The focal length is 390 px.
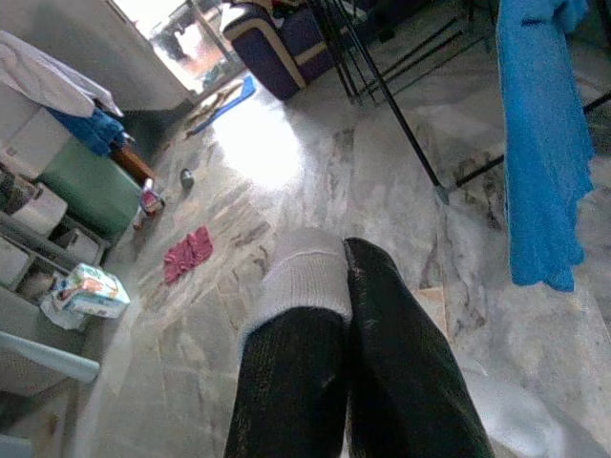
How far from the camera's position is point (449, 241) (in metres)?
1.033

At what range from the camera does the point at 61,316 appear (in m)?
1.547

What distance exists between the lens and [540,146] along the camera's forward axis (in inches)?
19.51

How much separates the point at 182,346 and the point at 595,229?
1.245 metres

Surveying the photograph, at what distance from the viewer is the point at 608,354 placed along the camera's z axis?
71.6cm

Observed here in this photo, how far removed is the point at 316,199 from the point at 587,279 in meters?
0.870

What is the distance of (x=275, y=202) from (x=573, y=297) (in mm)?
1054

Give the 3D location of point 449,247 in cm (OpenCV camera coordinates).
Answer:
(37.7, 5.3, 102.3)

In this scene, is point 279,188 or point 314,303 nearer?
point 314,303

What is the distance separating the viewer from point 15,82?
181.4cm

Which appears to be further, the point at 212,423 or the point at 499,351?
the point at 212,423

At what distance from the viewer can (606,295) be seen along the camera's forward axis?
775mm

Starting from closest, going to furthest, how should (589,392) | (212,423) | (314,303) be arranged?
(314,303), (589,392), (212,423)

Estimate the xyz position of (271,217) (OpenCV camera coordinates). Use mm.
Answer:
(-144, -42, 1512)

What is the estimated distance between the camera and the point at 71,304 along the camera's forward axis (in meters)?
1.536

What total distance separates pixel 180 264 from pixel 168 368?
47.6 centimetres

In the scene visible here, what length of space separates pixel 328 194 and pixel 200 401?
0.804 m

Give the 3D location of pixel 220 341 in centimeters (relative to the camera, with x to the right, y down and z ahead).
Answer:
(-28.5, 36.8, 123.9)

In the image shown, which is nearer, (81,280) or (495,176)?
(495,176)

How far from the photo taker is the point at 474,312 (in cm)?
88.9

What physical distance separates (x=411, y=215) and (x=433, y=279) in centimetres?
23.8

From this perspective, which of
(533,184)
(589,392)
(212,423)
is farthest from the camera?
(212,423)

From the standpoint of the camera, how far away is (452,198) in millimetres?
1114
